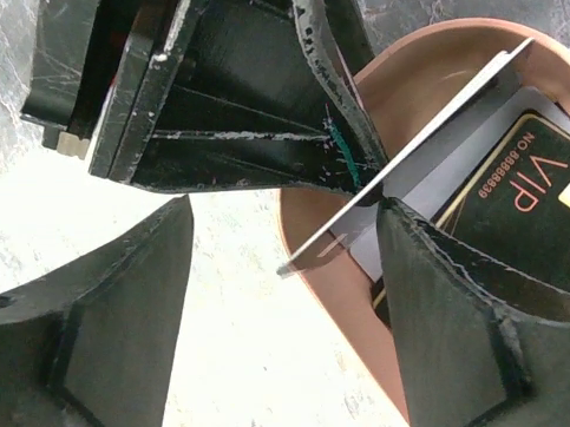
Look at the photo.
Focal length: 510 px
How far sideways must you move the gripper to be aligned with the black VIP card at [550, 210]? right by 7.9 cm
